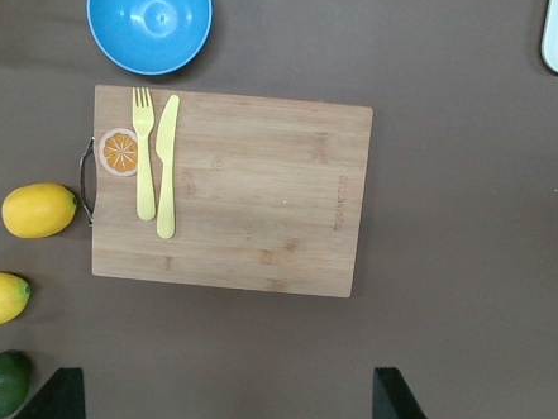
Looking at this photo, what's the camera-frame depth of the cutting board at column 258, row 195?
23.4 inches.
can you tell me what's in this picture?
a wooden cutting board with a yellow-green fork and knife and an orange slice on it sits on a grey surface, with a blue bowl above it and two lemons and a dark green fruit or vegetable along the left.
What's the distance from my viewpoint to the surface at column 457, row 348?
25.9 inches.
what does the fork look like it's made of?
yellow-green plastic
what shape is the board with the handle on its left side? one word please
rectangular
